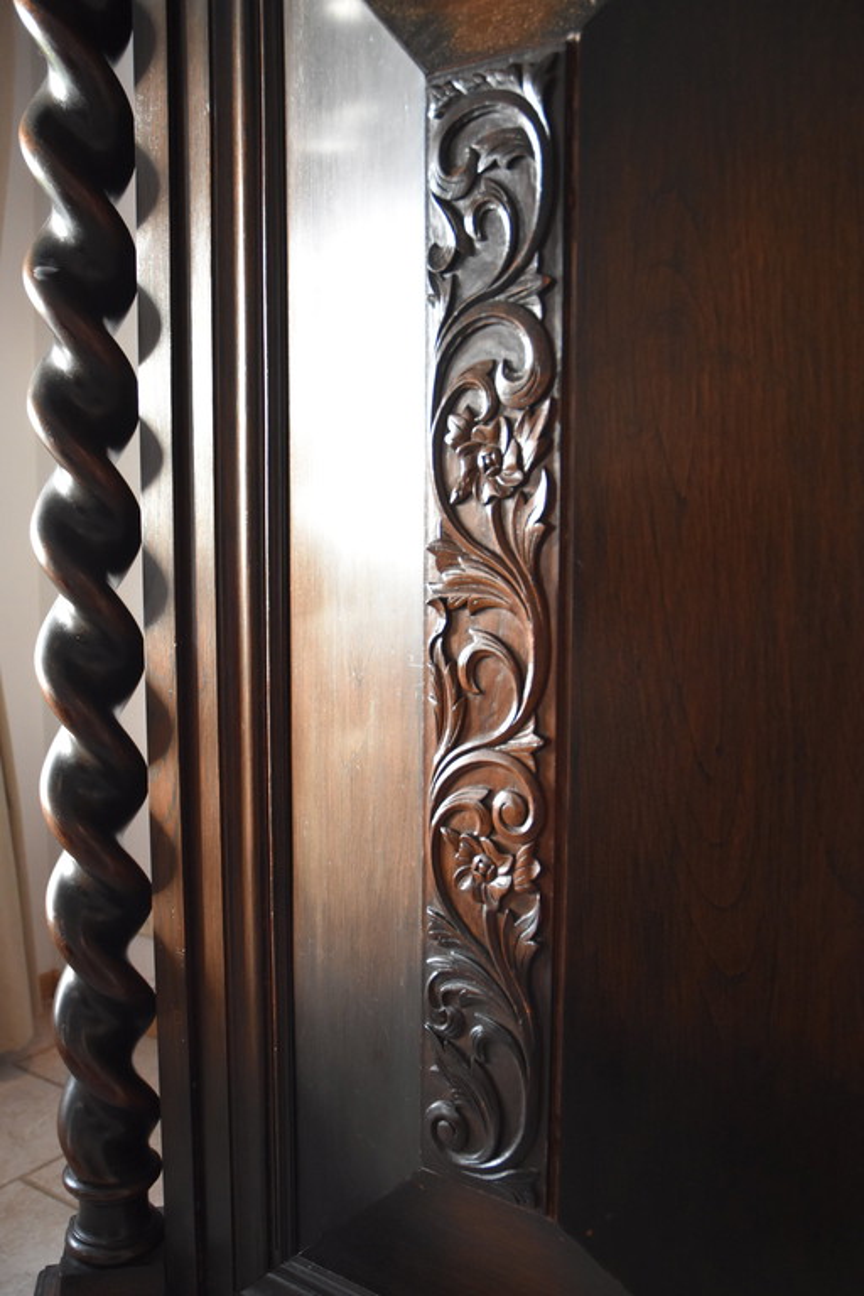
Based on the photo, the length of the carved scroll ornament is estimated at 494 mm.
The photo places the carved scroll ornament at a depth of 692 mm.
The straight-line distance between the carved scroll ornament near (493, 615) and the carved flower motif near (485, 458) is 70 mm.
